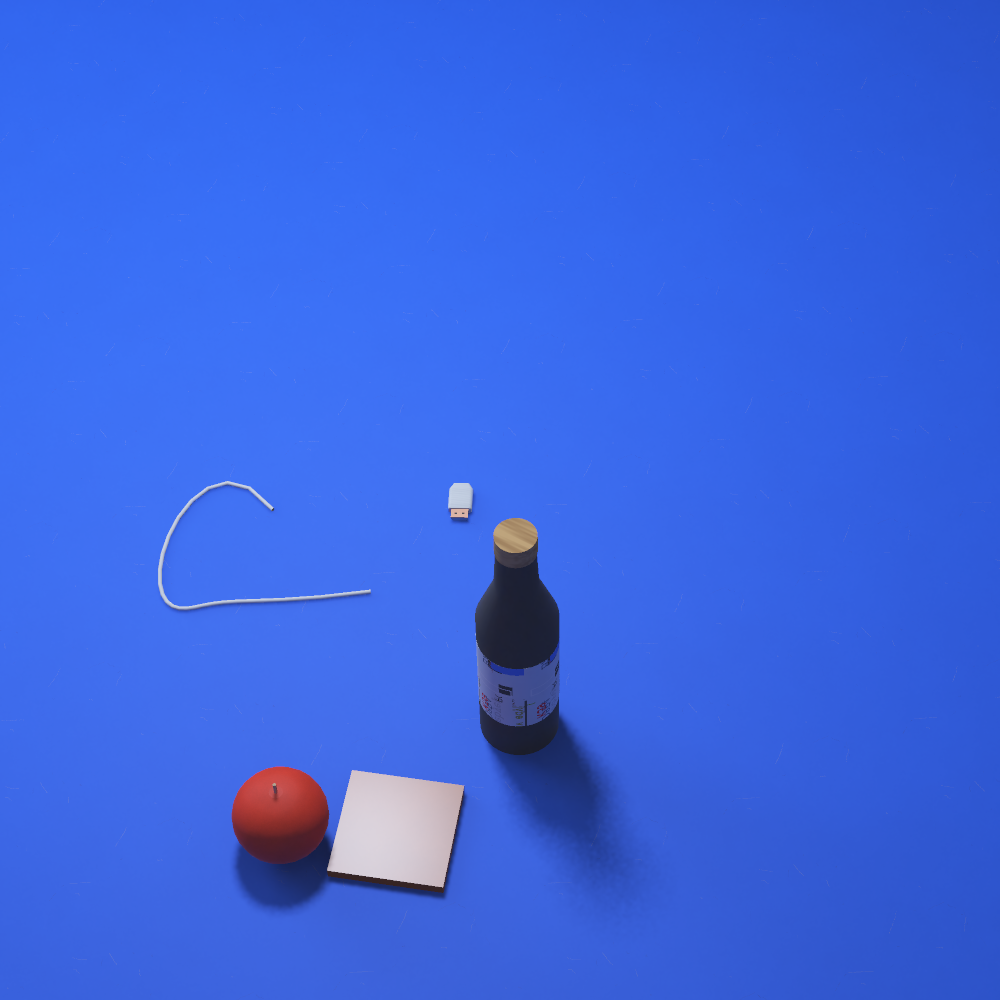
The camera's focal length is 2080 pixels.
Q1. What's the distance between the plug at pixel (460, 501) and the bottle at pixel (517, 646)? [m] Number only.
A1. 0.28

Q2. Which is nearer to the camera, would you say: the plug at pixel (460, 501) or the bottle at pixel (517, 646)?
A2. bottle

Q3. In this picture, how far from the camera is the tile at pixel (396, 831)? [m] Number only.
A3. 1.51

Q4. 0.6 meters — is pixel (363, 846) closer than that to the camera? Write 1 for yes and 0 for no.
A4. 0

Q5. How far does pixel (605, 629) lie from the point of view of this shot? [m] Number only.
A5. 1.63

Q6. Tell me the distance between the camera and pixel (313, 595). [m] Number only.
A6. 1.66

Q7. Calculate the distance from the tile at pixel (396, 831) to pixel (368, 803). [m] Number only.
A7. 0.03

